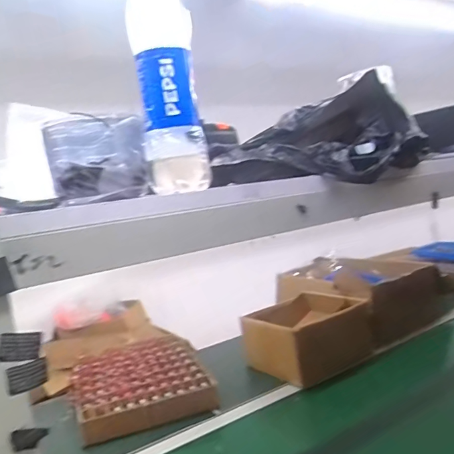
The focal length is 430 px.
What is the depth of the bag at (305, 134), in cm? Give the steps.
Opposite edges: (211, 186), (394, 91)
True size: about 27.6 cm
Size in the image = sqrt((394 - 211)^2 + (186 - 91)^2) = 206 px
Distance = focal length * true size / size in the image = 430 * 27.6 / 206 = 57.6 cm
